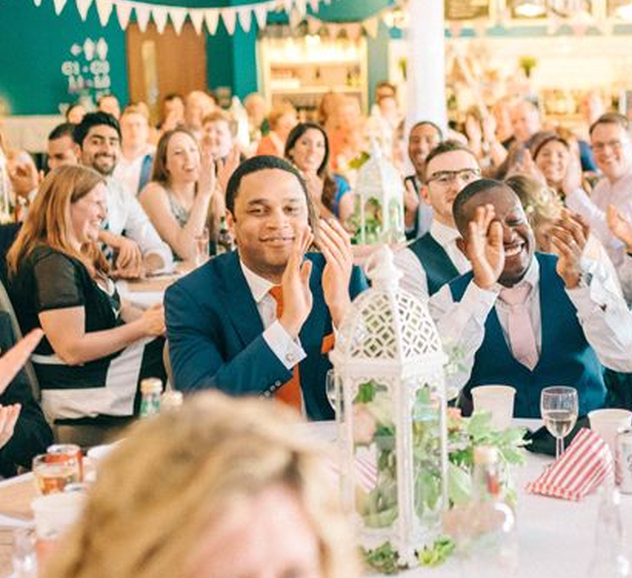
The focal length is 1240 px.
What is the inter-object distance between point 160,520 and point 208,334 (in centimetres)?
194

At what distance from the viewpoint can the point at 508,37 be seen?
1441 cm

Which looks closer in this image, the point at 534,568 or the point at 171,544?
the point at 171,544

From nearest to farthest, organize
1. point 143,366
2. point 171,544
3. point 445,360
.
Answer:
point 171,544 < point 445,360 < point 143,366

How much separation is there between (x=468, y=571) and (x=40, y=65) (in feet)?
37.6

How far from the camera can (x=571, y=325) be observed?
10.4ft

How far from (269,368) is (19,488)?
0.58m

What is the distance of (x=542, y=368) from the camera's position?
10.3 ft

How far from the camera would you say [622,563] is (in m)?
1.68

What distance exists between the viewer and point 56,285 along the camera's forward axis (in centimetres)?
371

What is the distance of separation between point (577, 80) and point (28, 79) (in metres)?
6.31

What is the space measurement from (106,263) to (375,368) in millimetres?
2419

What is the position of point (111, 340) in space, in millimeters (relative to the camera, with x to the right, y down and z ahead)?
(-608, 153, 3710)

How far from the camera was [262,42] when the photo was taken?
1448 cm

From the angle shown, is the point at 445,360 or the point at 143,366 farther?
the point at 143,366

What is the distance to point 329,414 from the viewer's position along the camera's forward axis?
302cm

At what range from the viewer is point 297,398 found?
296 cm

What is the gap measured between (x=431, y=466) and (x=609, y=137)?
404 centimetres

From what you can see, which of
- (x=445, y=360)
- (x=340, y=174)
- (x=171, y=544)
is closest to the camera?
(x=171, y=544)

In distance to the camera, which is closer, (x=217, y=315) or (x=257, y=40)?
(x=217, y=315)

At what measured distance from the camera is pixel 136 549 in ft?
3.52

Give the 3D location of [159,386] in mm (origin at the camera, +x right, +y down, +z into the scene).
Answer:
(-297, 185, 2364)

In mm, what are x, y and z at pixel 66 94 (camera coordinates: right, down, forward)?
(-2571, -2010, 12806)
